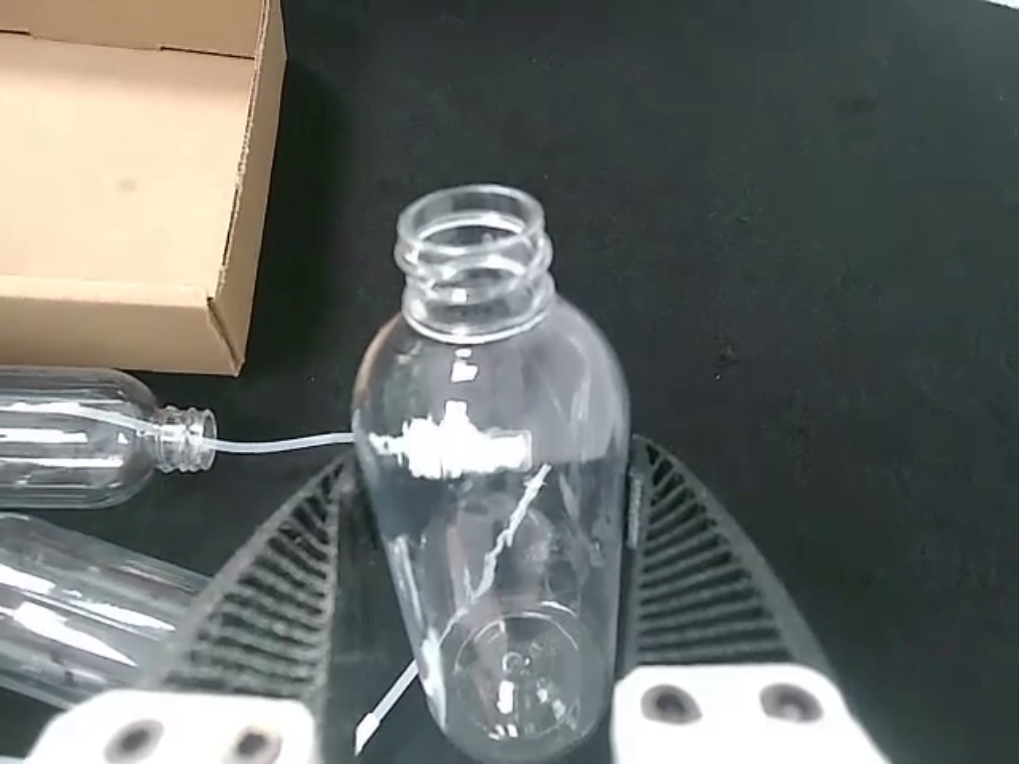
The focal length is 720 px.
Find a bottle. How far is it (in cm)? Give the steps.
Pixel: (494, 405)
Opposite edges: (372, 508), (627, 437)
Span in the image = √((627 - 372)² + (508 - 437)²) = 265 px
Real span ≈ 4.4 cm
Distance = focal length × real span / span in the image = 720 × 4.4 / 265 = 12.0 cm
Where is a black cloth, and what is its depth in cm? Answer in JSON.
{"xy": [776, 183], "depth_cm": 32.8}
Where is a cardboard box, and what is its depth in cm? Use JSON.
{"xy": [139, 104], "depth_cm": 30.6}
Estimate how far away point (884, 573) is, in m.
0.259
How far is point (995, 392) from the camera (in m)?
0.296
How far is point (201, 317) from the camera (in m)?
0.216
